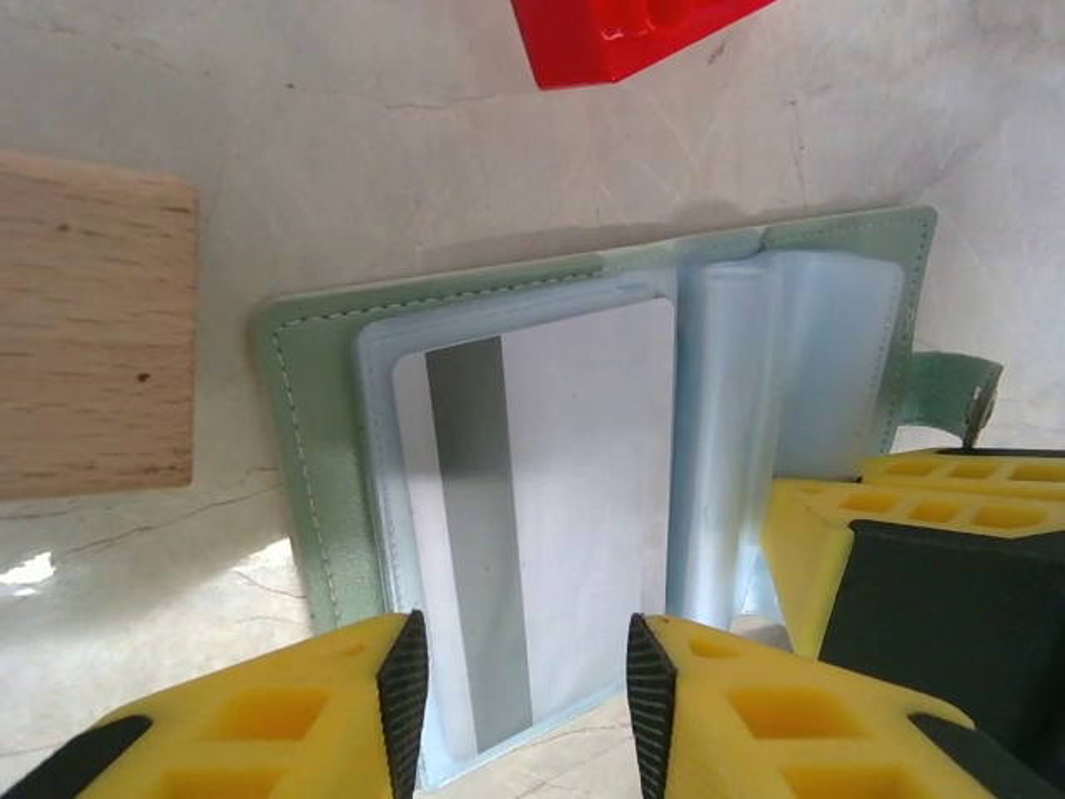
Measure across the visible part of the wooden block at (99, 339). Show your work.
Physical size ≈ 3.0 cm
Opposite edges: (99, 167), (99, 493)
Apparent size = 493 − 167 = 326 px
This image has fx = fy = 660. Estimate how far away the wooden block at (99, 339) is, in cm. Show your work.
Depth = focal length × physical size / apparent size = 660 × 3.0 / 326 = 6.1 cm
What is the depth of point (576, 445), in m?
0.120
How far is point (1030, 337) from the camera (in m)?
0.224
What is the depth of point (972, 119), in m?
0.165
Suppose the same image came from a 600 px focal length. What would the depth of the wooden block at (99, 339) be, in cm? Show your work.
Depth = focal length × physical size / apparent size = 600 × 3.0 / 326 = 5.5 cm
